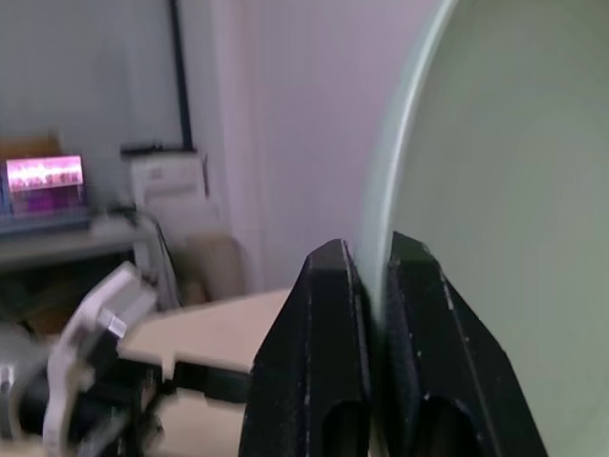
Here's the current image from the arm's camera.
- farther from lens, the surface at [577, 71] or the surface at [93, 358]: The surface at [93, 358].
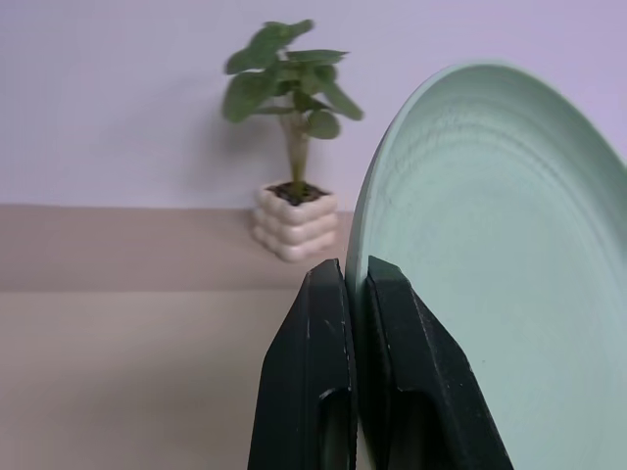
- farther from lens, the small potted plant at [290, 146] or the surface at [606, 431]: The small potted plant at [290, 146].
